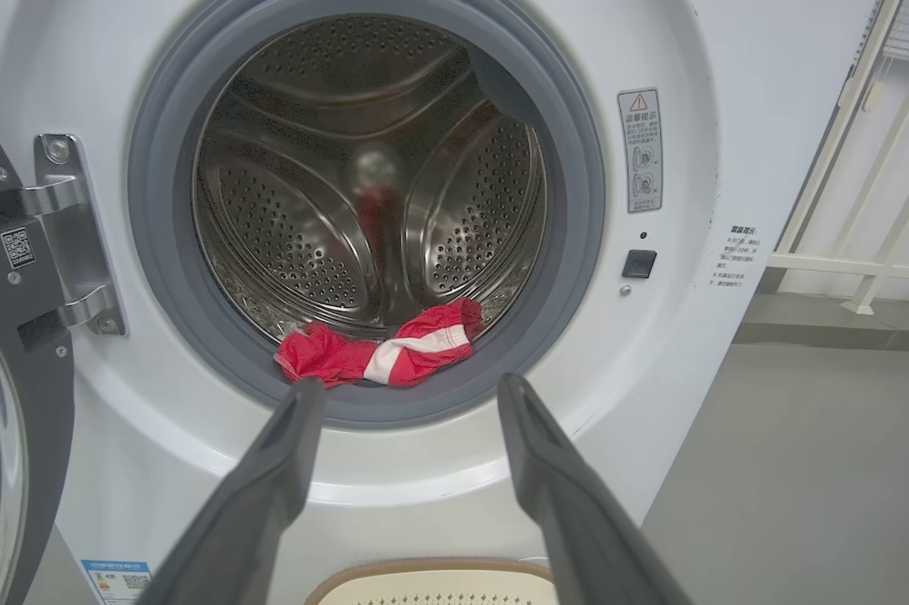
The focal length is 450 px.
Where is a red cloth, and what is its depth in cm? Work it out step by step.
Position in the image: (395, 362)
Edge pixels: (281, 367), (474, 335)
Apparent span = sqrt((474 - 281)^2 + (367 - 335)^2) = 196 px
True span: about 18.2 cm
Distance from the camera = focal length * true span / apparent span = 450 * 18.2 / 196 = 41.8 cm
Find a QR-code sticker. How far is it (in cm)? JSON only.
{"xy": [14, 239], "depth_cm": 24.4}
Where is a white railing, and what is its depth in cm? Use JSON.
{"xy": [829, 260], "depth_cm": 140.7}
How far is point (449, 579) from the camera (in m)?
0.48
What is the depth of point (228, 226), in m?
0.67
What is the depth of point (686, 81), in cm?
27.7
